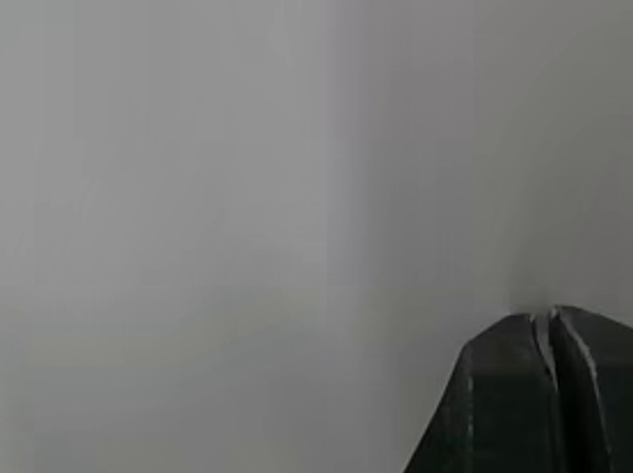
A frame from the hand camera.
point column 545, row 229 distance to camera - 93 mm
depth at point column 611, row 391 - 70 mm
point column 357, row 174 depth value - 94 mm
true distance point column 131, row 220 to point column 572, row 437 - 51 mm
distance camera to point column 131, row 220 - 98 mm
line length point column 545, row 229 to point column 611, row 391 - 27 mm
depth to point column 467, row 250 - 95 mm
